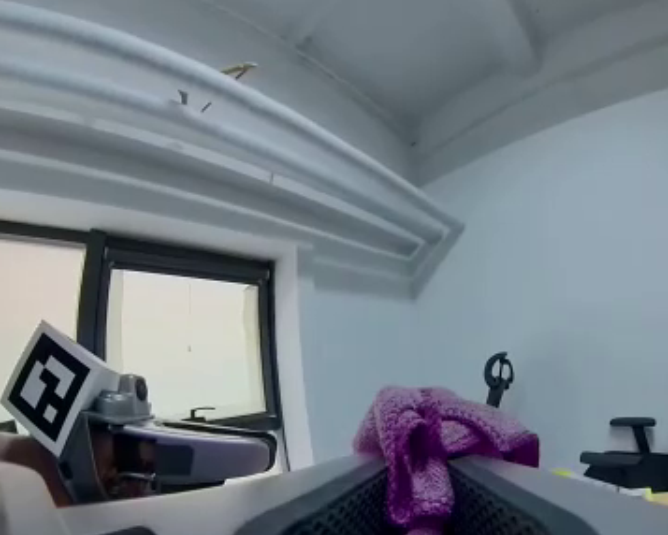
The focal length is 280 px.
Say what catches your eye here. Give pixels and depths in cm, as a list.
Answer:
- cloth (429, 496): 7.1 cm

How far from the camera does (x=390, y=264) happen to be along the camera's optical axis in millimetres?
2119

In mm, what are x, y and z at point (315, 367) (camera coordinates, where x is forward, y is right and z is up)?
(1409, -110, -500)

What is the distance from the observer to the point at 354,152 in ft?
4.245

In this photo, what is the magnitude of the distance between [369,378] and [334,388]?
262 mm

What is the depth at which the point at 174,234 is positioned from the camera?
136.6cm

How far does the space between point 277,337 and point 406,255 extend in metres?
1.216

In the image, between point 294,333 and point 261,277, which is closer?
point 294,333

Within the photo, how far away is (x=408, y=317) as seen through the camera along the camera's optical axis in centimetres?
203.4

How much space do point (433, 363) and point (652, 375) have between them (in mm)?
1414

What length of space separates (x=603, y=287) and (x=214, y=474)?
175.8 cm

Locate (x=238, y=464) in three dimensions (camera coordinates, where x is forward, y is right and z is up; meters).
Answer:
(0.168, -0.072, -0.128)

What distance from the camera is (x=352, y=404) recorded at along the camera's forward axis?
1.490 m

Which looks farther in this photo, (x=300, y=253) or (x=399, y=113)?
(x=399, y=113)

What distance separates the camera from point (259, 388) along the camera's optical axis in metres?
1.535

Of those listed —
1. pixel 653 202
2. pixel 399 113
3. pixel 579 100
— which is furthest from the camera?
pixel 399 113

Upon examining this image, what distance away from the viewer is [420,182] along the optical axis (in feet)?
7.744

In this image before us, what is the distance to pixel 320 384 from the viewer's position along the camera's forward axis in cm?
141.6
